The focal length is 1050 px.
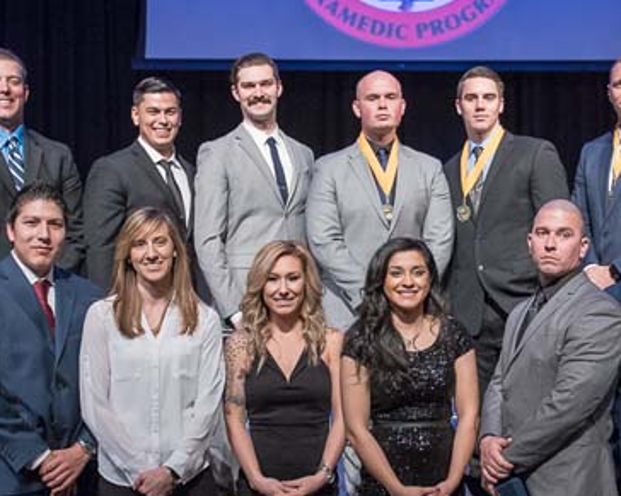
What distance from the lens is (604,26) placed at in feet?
22.1

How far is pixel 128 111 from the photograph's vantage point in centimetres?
762

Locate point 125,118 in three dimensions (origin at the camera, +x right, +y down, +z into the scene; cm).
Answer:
(-131, -91, 760)

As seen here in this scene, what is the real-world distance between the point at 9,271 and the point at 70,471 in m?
0.54

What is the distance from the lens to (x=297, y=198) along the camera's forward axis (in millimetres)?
3419

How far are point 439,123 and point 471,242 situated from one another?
4201 millimetres

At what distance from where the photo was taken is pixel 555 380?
2.63 m

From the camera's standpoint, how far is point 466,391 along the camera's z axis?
2.72 metres

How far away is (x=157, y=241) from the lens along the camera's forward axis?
2.74 m

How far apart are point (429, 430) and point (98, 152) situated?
5.30m

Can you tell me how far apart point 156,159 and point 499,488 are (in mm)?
1552

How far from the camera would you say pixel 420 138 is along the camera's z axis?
7.51 metres

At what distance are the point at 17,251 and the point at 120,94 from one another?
16.3 ft

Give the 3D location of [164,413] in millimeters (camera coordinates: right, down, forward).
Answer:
(-371, 424, 2681)

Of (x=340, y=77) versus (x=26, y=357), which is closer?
(x=26, y=357)

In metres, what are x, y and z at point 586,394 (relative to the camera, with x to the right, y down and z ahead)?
(0.69, 0.36, 2.55)

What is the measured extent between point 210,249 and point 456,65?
12.5 feet

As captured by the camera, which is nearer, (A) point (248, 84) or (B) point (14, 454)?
(B) point (14, 454)

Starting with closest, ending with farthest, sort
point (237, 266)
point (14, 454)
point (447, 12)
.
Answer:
point (14, 454) → point (237, 266) → point (447, 12)

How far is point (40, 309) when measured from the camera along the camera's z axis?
2.76m

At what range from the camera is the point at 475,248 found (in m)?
3.39

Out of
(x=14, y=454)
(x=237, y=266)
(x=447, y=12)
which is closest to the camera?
(x=14, y=454)

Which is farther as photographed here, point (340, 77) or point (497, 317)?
point (340, 77)
